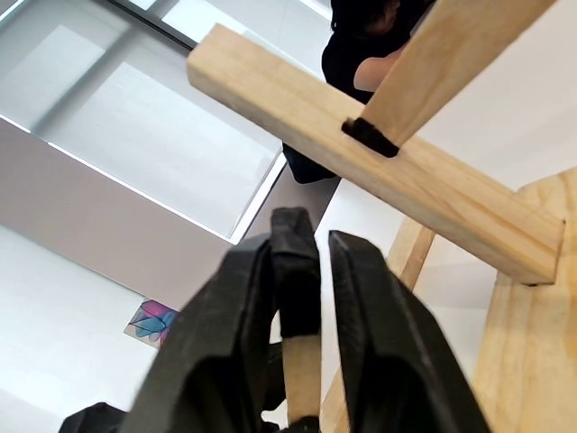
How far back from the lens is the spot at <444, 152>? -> About 0.140 m.
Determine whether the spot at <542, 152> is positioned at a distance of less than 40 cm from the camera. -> Yep.
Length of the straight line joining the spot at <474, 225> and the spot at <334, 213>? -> About 0.574 m.
